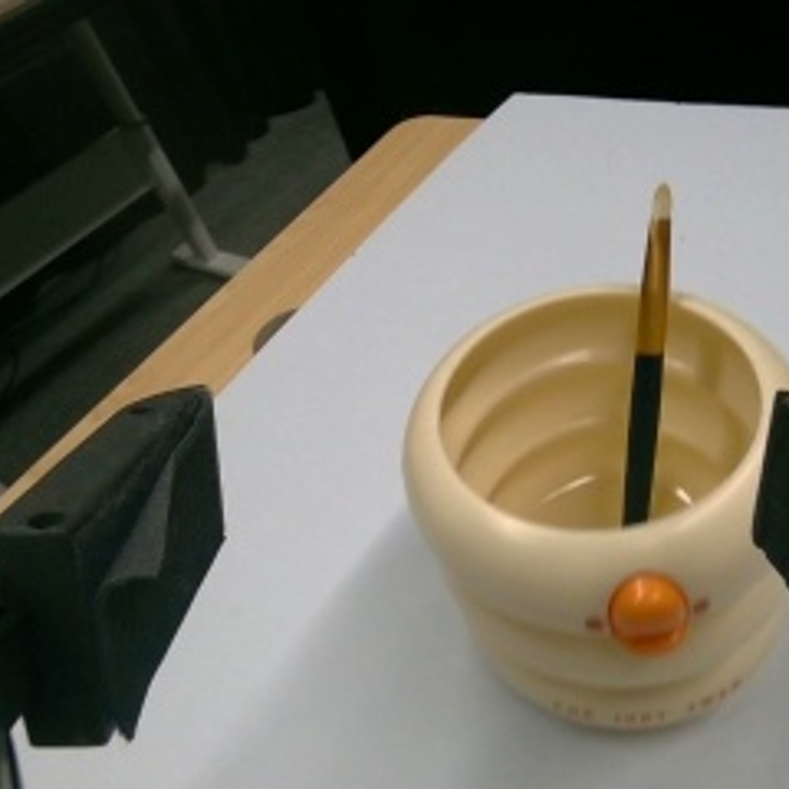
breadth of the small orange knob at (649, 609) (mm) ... 17
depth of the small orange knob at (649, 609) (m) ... 0.147
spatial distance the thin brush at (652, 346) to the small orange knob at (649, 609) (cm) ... 7.1
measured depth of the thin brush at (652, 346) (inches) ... 7.4
